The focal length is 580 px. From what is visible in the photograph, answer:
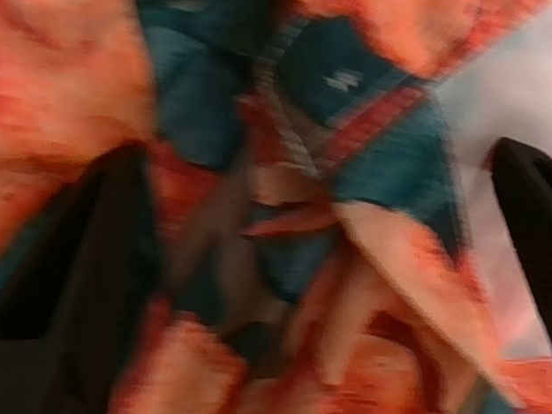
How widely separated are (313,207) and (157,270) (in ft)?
0.128

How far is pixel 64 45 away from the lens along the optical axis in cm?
10.9

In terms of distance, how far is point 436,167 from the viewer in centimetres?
12.8

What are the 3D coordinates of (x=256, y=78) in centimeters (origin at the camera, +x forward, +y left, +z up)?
(12.6, 0.4, 2.8)

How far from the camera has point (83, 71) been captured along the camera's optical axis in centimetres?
11.2

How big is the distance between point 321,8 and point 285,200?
0.143ft

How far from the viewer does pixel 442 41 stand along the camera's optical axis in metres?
0.123

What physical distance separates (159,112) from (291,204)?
0.122ft

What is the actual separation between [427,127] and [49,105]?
0.079 m

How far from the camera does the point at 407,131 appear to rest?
0.124m

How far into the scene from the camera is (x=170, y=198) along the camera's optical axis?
130mm

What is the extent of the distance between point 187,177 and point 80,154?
0.081 feet

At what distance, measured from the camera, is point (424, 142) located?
4.95 inches

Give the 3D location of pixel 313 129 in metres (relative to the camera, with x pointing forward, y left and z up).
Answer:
(0.124, -0.008, 0.017)

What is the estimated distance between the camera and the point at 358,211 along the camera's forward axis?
124 millimetres

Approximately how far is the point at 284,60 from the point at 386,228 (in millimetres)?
42

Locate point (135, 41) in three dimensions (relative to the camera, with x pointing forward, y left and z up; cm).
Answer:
(11.5, 2.8, 3.3)

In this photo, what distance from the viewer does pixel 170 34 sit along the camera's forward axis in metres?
0.118
